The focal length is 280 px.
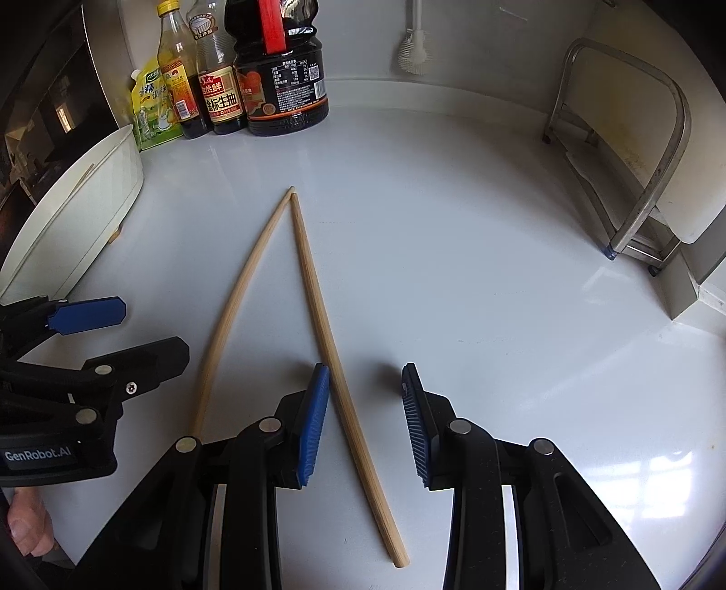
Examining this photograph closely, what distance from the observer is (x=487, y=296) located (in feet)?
0.49

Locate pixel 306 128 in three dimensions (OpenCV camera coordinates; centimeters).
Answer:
(-6.7, -20.9, 26.8)

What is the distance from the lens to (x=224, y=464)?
0.07m

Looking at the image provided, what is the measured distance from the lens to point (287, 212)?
190 mm

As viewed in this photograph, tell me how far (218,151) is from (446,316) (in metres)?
0.32

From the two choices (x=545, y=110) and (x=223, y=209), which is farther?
(x=545, y=110)

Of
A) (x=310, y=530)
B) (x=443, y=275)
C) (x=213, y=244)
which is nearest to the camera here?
(x=310, y=530)

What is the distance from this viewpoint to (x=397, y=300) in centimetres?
15.1

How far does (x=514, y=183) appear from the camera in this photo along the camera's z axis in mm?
209

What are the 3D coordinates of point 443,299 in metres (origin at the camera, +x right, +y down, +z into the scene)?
(0.043, -0.006, 0.150)

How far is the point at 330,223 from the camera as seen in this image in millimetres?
182

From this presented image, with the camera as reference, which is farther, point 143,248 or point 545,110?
point 545,110

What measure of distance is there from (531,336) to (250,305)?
16.1 cm

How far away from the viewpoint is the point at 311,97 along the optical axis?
0.24m

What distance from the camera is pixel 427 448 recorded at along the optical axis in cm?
7.3

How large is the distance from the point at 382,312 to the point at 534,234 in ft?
0.44

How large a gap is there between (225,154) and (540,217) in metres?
0.33

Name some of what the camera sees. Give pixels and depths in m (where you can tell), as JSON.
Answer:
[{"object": "rack", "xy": [635, 149]}, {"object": "glossy white table", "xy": [454, 272], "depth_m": 0.160}]
